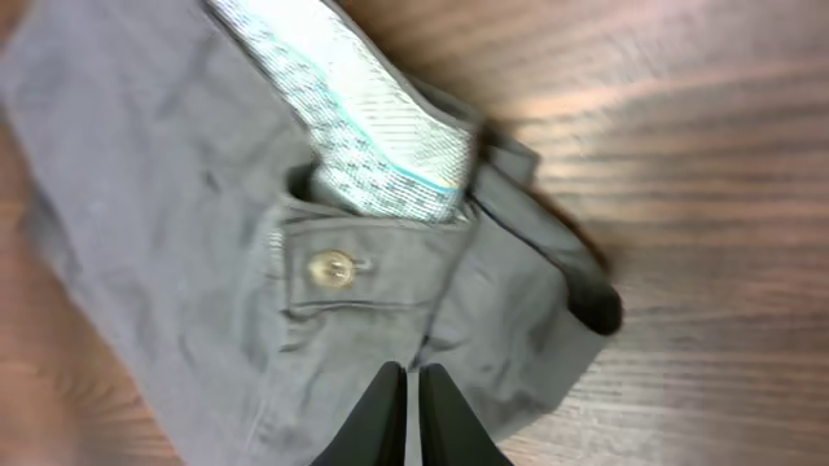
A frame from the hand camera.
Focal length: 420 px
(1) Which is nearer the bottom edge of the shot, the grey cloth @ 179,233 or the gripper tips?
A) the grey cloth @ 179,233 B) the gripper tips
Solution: B
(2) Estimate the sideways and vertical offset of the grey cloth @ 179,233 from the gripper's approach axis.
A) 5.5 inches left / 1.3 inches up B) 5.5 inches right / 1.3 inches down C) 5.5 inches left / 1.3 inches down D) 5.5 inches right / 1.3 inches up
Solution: C
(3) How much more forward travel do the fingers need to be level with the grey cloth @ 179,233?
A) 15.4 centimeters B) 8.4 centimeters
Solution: A
